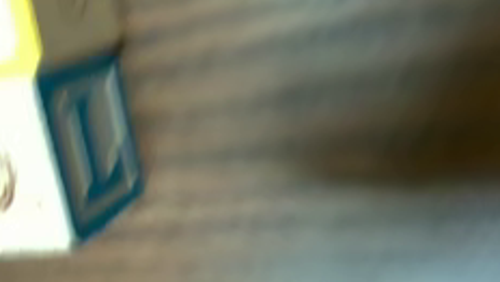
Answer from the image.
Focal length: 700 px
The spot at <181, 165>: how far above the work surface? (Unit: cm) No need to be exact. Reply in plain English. Its height is 0 cm.
